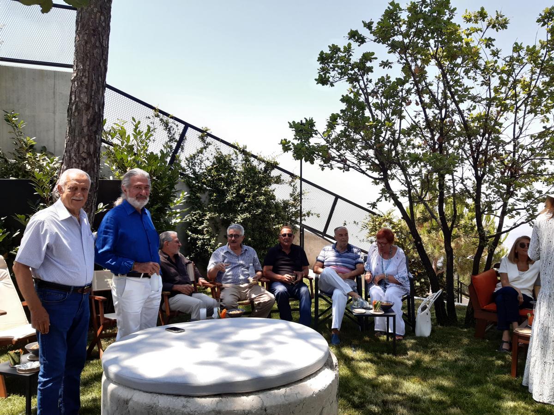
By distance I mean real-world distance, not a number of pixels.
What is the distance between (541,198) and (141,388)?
5.21m

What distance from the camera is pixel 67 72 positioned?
755cm

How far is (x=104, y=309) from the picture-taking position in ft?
18.7

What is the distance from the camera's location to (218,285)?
520 centimetres

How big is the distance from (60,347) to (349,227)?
704cm

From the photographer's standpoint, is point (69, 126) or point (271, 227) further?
point (271, 227)

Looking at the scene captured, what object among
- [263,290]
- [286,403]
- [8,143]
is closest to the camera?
[286,403]

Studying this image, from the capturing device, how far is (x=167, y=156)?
738 cm

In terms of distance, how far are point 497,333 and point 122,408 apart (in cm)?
477

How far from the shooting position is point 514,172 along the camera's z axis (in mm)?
5676

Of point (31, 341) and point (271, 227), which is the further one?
point (271, 227)

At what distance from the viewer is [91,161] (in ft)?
15.1

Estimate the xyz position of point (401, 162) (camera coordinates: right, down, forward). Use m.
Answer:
(1.51, -0.55, 5.52)

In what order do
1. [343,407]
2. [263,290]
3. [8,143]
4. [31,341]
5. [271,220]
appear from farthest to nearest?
[271,220]
[8,143]
[263,290]
[31,341]
[343,407]

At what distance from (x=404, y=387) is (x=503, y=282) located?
202 centimetres

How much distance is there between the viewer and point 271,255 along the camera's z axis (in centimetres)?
567

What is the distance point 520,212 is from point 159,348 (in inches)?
192

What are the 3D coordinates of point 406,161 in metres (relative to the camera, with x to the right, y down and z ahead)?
(1.53, -0.55, 5.39)

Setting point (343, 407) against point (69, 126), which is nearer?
point (343, 407)

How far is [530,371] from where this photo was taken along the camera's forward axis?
3.49 meters

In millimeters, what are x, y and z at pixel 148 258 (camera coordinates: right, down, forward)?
(-1005, 403, 3553)

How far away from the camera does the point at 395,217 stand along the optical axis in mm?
8484

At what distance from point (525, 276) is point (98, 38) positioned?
523 cm
